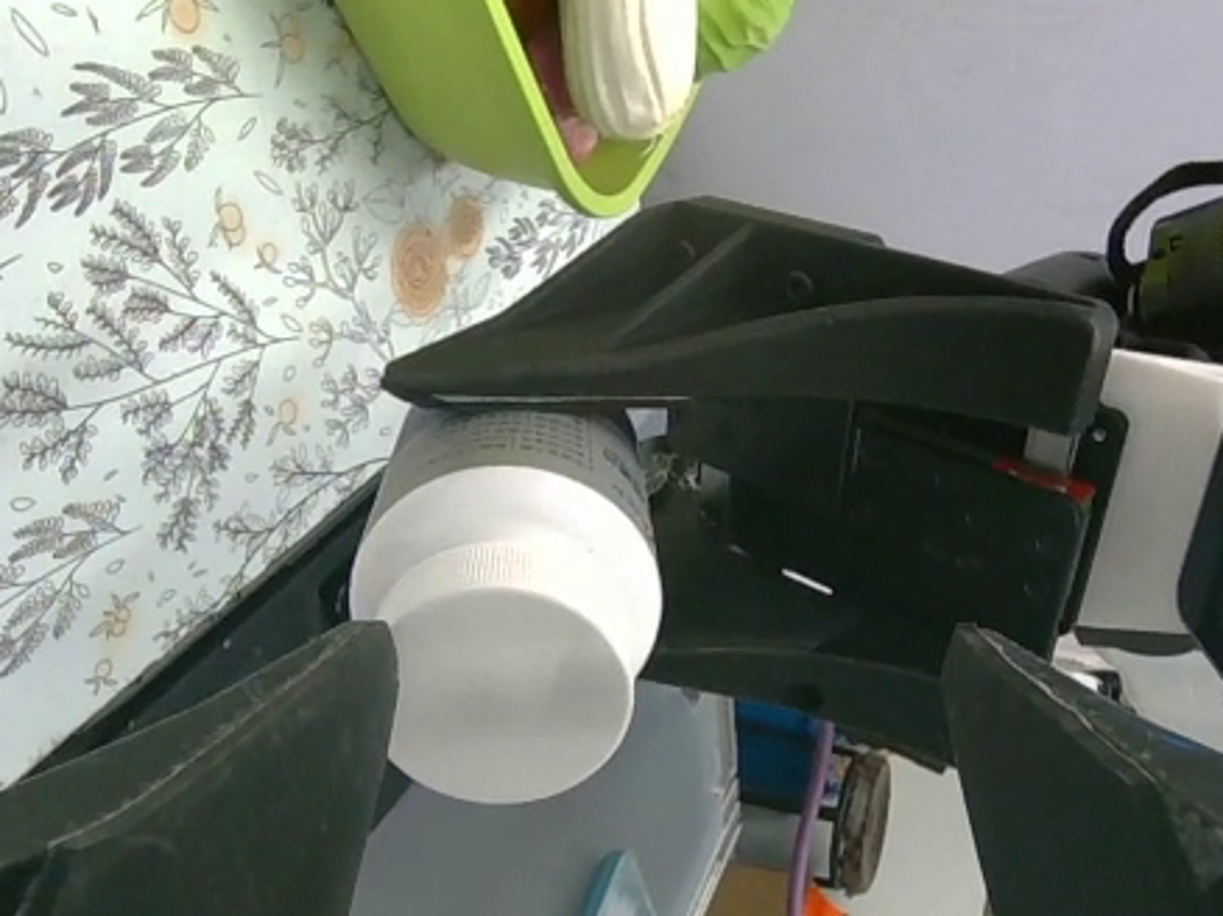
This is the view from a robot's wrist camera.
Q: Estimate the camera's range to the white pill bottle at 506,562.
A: Approx. 15.3 cm.
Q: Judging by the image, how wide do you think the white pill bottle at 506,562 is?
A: Approx. 4.8 cm.
